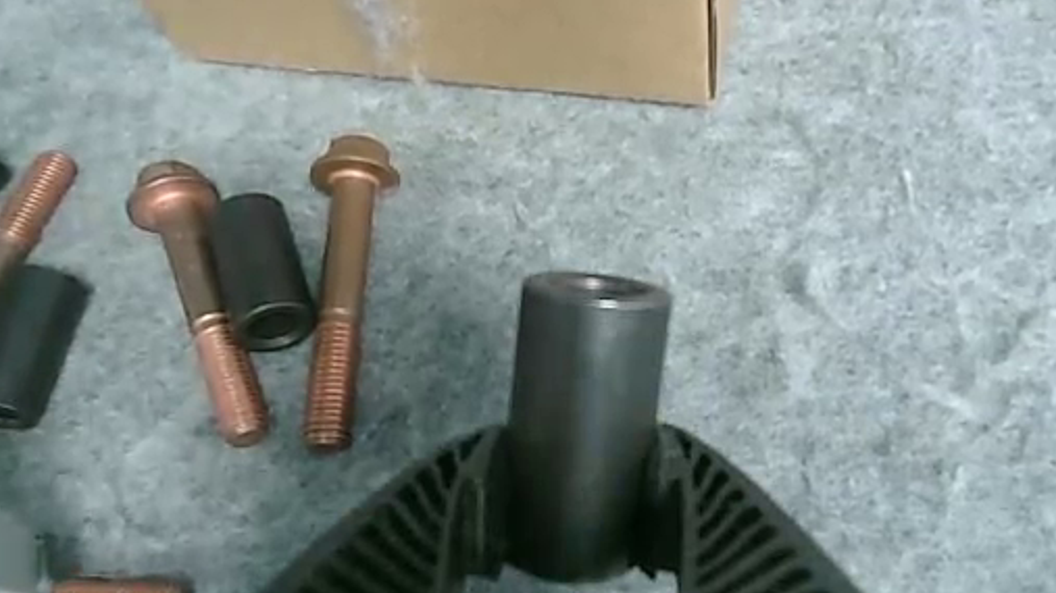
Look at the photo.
Give me the longest visible dimension of the short sleeve @ (263, 269). Give it in centimetres. Answer in JSON.
=> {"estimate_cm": 3.8}
For my depth test, please say which of the box @ (457, 7) and the dark sleeve @ (584, 402) is the farther object. Answer in JSON.
=> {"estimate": "box"}
